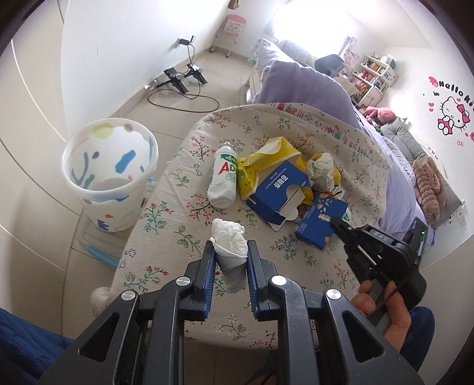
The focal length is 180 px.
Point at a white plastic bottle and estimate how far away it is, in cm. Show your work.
Position in the image: (222, 187)
Endpoints: (212, 175), (236, 176)
Apparent size = √((236 - 212)² + (176 - 175)²) = 24 px
Real size ≈ 3.5 cm
Depth = focal length · real size / apparent size = 180 · 3.5 / 24 = 26.2 cm
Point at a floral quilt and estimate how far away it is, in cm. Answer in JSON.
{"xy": [171, 232], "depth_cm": 21.9}
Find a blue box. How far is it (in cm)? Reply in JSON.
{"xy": [313, 229], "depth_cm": 26.7}
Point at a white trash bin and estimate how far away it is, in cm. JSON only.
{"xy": [111, 159], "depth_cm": 36.5}
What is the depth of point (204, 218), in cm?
24.8
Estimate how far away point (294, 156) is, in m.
0.304
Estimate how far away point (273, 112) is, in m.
0.375
